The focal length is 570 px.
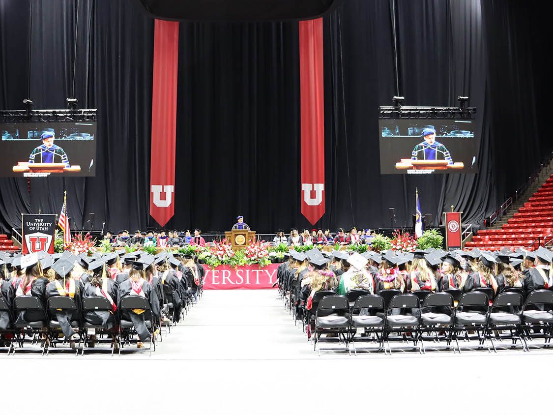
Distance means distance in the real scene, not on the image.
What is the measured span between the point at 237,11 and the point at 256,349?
4.25 m

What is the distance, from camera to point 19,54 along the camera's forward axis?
914 inches

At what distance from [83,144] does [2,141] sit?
9.67ft

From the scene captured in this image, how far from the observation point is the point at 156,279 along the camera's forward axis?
8.74 meters

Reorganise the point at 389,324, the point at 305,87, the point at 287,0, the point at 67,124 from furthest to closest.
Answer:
the point at 305,87 → the point at 67,124 → the point at 389,324 → the point at 287,0

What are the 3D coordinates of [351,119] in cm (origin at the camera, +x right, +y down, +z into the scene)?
(321, -381, 2472)

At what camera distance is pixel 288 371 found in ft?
20.3

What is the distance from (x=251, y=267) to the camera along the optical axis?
16627 mm

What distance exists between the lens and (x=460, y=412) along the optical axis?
4579 millimetres

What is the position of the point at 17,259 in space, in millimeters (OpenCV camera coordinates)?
(-3768, 756, 8055)

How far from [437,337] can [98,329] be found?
4718mm

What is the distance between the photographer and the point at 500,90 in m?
24.0

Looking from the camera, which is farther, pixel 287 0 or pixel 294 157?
pixel 294 157

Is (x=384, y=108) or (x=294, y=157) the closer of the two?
(x=384, y=108)

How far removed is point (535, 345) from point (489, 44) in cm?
1857

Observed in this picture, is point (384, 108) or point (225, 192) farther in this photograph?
point (225, 192)

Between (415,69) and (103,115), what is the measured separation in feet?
44.5

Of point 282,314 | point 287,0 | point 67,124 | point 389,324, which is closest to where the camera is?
point 287,0

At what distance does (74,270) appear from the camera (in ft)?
25.5

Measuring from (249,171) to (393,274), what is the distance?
16.5 m

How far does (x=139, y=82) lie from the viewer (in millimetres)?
24144

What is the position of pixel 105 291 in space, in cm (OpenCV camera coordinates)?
(-233, 114, 761)

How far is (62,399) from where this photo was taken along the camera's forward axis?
4.82m
